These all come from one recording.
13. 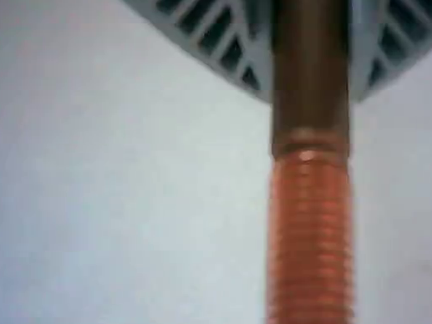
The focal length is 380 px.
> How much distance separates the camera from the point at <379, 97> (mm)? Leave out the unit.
167
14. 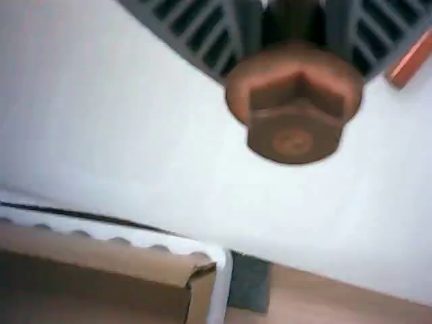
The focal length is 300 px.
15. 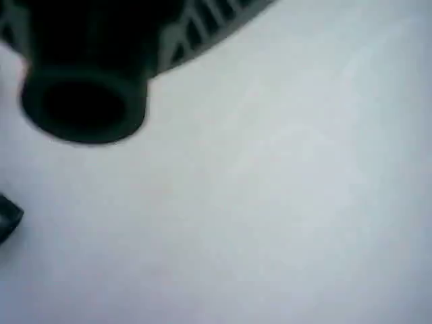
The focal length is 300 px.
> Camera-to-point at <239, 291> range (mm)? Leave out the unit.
273
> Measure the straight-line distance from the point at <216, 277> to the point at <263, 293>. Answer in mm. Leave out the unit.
45
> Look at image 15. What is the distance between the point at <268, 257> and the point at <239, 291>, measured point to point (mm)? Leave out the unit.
40
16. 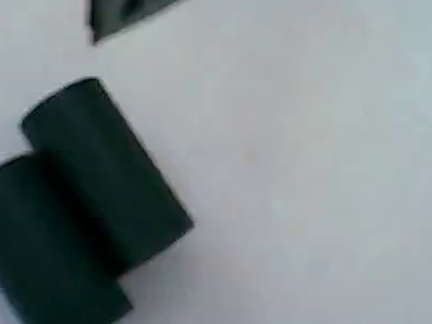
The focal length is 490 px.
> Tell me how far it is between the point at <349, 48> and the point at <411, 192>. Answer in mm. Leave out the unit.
57
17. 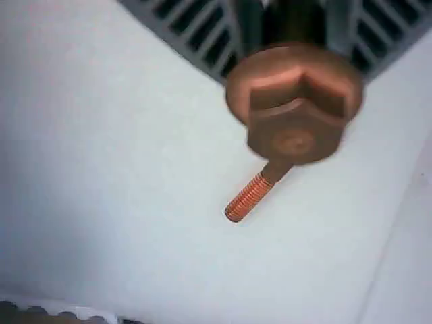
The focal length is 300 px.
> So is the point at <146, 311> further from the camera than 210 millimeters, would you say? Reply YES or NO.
YES
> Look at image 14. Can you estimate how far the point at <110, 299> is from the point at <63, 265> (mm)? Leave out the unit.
49
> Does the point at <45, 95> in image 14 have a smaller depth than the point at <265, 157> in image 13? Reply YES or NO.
NO
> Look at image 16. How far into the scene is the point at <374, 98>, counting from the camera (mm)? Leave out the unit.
178
